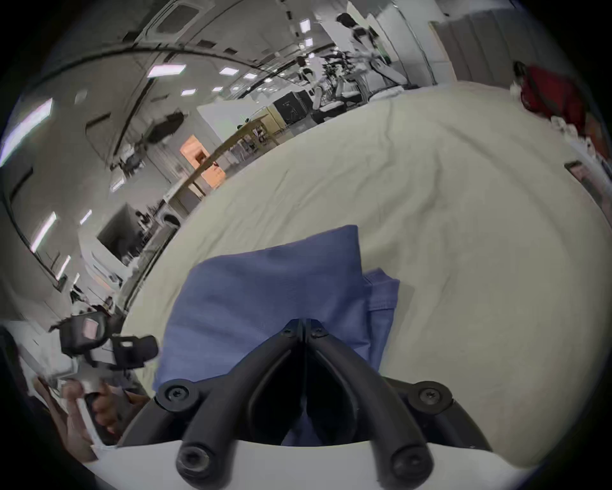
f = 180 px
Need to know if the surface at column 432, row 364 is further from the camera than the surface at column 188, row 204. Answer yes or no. no
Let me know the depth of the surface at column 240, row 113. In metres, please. The camera is separated from the surface at column 240, row 113 by 6.42 m.
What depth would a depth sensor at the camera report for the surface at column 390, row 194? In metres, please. The surface at column 390, row 194 sits 0.18 m from the camera.
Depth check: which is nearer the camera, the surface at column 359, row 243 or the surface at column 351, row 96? In this photo, of the surface at column 359, row 243 and the surface at column 351, row 96, the one closer to the camera is the surface at column 359, row 243.
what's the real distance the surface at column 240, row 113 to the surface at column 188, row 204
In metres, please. A straight line from the surface at column 240, row 113 to the surface at column 188, row 204 would be 6.69 m long.
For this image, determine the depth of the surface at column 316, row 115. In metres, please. The depth at the surface at column 316, row 115 is 2.93 m.
